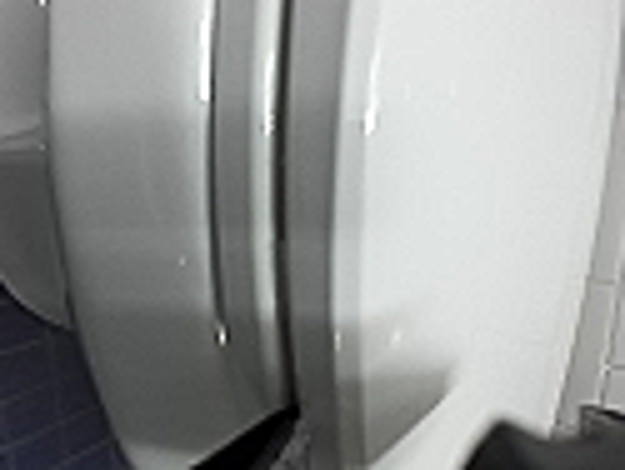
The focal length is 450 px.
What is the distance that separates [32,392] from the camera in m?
0.505

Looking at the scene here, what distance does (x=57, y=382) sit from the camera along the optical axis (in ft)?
1.713

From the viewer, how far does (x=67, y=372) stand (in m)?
0.530

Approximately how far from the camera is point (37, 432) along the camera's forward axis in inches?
20.15

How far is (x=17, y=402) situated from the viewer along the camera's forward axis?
0.494 metres

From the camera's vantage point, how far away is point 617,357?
43.9cm

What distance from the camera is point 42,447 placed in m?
0.517

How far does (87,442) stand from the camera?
55.5 cm

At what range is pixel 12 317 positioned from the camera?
0.483m
